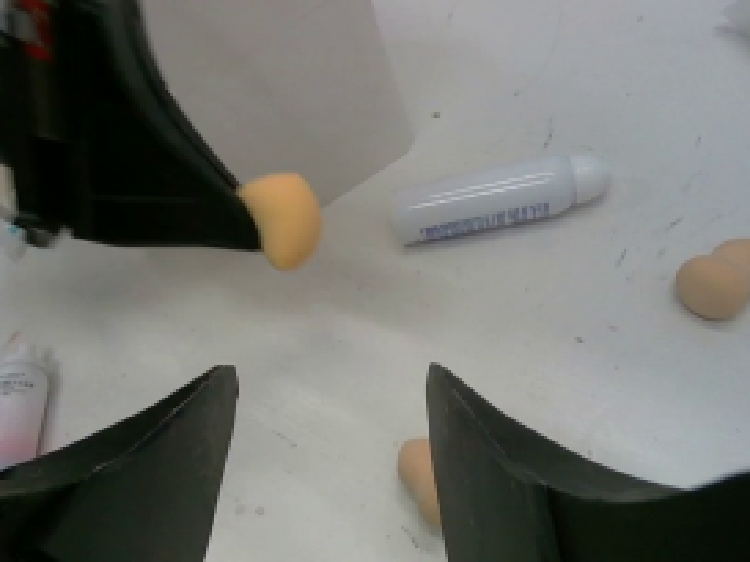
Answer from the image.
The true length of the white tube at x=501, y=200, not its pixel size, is 0.154 metres.
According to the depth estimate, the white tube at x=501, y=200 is 0.373 metres from the camera.
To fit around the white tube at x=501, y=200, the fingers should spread 0.043 metres.
